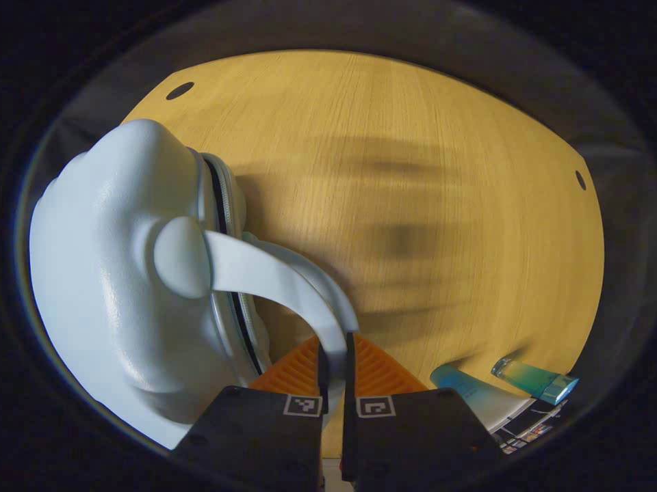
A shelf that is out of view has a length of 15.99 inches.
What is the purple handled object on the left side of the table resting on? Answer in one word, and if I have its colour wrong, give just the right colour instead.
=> White.
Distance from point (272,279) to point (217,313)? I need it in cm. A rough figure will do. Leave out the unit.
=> 4
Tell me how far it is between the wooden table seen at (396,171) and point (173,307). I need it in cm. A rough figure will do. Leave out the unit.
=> 21
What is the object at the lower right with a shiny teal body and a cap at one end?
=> It is a squeeze tube, like one for cream or lotion.
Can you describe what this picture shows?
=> A gripper with orange and black fingers holds the handle of a bulky white case on a light wooden table, with some tubes lying at the lower right.
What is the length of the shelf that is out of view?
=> 15.99 inches.
